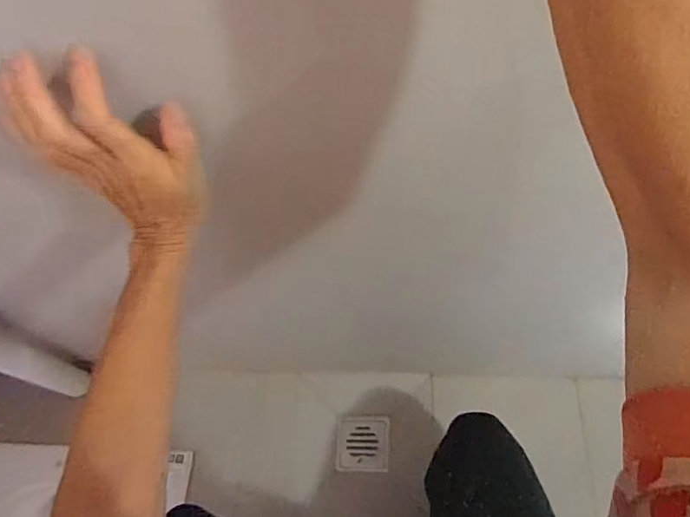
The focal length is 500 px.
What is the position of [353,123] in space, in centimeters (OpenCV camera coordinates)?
(0.6, -9.4, 34.7)

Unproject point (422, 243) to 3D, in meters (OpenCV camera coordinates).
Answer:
(0.145, -0.028, 0.917)

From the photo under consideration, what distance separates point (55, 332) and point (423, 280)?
61.3 cm

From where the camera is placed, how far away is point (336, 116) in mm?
342

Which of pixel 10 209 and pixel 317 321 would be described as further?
pixel 317 321

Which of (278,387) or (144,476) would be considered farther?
(278,387)

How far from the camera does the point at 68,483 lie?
1.040 ft

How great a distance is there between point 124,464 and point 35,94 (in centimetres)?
23.8

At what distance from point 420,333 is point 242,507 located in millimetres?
433

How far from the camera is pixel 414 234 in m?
0.919

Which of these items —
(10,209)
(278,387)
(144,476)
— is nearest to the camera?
(144,476)

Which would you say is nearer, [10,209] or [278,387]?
[10,209]

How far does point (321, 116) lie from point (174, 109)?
0.096 m

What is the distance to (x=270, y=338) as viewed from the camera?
3.093 ft

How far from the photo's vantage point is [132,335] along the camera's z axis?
35.7 centimetres

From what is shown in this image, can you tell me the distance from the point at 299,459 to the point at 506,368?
0.406 meters

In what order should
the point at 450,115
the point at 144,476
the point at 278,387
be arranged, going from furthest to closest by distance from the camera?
the point at 278,387, the point at 450,115, the point at 144,476

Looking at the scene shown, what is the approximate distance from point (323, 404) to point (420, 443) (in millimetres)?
190

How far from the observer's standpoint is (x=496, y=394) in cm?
86.4

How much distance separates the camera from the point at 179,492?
0.842 m

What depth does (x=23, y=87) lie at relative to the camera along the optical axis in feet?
1.003

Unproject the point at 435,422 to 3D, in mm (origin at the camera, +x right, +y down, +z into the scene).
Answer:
(164, 297, 891)

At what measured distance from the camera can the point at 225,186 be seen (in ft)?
1.275
